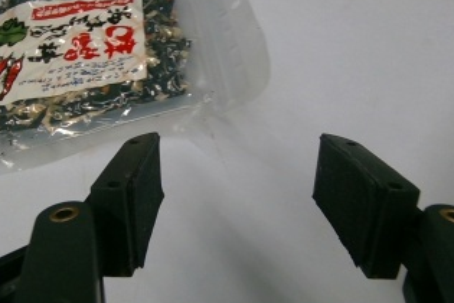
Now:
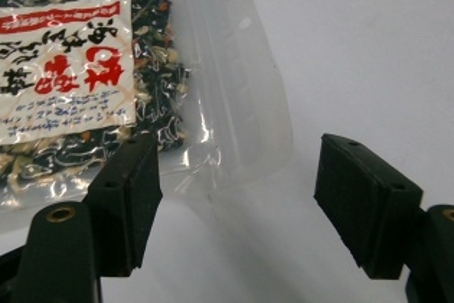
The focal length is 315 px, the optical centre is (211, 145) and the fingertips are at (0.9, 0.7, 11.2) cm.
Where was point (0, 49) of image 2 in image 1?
[35, 31]
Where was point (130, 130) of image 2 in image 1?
[142, 83]
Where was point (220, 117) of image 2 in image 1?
[216, 73]
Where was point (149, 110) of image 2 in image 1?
[157, 69]
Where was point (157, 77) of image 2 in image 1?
[164, 46]
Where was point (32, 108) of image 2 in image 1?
[61, 71]
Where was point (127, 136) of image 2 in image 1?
[139, 88]
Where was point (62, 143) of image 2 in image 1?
[86, 95]
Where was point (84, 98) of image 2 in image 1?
[104, 63]
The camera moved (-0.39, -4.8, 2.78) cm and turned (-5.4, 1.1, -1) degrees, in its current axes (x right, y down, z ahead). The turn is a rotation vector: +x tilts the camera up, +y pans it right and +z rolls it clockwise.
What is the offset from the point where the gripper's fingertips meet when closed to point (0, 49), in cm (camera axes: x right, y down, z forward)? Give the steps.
Same point in image 1: (35, 31)
Lens distortion: small
With the camera's turn undone = (35, 31) rotated by (5.4, -1.1, 1) degrees = (22, -9)
Parallax in y = -9 - 49 = -58 px
Pixels from centre = -9 - 145 = -154 px
Depth = (focal length × move down - pixels from centre × move ahead) / parallax = (315 × (-4.8) - (-154) × 2.78) / (-58) = (-1512 - (-428.12)) / (-58) = -1083.88 / (-58) = 18.7 cm
Right of the camera = (x - centre x) × depth / focal length = (0 - 211) × 18.7 / 315 = -12.5 cm
Down from the camera = (y - centre y) × depth / focal length = (49 - 145) × 18.7 / 315 = -5.7 cm
Offset = (right, down, depth) - fingertips = (-12.5, -5.7, 18.7) - (0.9, 0.7, 11.2) = (-13.4, -6.4, 7.5) cm
Is that point where the fingertips would close? no
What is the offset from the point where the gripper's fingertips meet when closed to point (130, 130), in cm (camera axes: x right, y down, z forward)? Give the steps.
Same point in image 1: (142, 83)
Lens distortion: small
With the camera's turn undone = (142, 83) rotated by (5.4, -1.1, 1) degrees = (135, 50)
Parallax in y = 50 - 130 = -80 px
Pixels from centre = 50 - 145 = -95 px
Depth = (focal length × move down - pixels from centre × move ahead) / parallax = (315 × (-4.8) - (-95) × 2.78) / (-80) = (-1512 - (-264.1)) / (-80) = -1247.9 / (-80) = 15.6 cm
Right of the camera = (x - centre x) × depth / focal length = (130 - 211) × 15.6 / 315 = -4.0 cm
Down from the camera = (y - centre y) × depth / focal length = (130 - 145) × 15.6 / 315 = -0.7 cm
Offset = (right, down, depth) - fingertips = (-4.0, -0.7, 15.6) - (0.9, 0.7, 11.2) = (-4.9, -1.4, 4.4) cm
Is that point where the fingertips would close? no
